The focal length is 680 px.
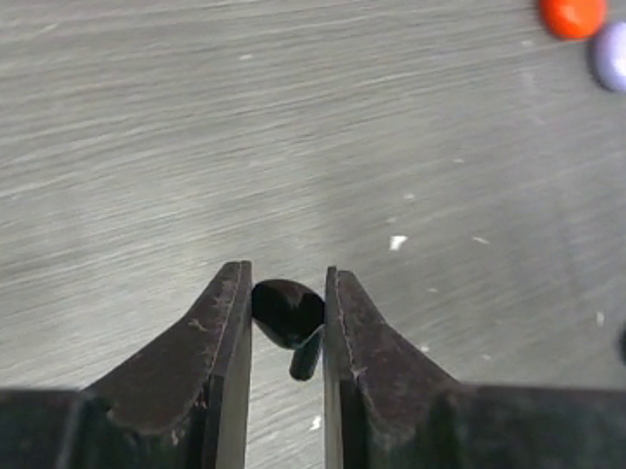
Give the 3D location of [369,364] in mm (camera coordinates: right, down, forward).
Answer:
(7, 17, 91)

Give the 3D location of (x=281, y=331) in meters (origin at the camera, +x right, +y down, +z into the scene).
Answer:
(-0.007, 0.021, 0.151)

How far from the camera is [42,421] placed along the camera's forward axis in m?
0.034

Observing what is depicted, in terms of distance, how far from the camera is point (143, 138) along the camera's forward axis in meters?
0.303

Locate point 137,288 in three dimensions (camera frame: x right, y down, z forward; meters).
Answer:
(-0.078, 0.024, 0.300)

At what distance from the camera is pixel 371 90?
37.1 cm

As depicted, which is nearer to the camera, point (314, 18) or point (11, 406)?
point (11, 406)

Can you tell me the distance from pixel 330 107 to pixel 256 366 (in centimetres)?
13.9

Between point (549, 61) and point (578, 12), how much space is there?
3.5 cm

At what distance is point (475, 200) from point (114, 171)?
0.218m

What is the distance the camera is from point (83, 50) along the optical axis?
0.289m

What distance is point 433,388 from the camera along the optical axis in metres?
0.082

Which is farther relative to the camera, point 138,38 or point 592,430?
point 138,38

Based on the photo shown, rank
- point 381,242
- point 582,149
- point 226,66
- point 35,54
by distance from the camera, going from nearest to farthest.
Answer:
point 35,54, point 226,66, point 381,242, point 582,149

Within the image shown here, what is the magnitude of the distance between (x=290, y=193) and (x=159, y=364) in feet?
0.842

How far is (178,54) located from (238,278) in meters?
0.208

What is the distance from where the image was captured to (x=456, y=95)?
0.405 meters

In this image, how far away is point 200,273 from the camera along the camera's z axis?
0.316 metres

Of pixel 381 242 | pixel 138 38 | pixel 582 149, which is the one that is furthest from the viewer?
pixel 582 149

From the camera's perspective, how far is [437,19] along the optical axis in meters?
0.398

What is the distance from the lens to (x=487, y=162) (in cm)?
41.7

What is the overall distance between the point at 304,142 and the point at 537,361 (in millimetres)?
214

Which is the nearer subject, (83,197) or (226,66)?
(83,197)
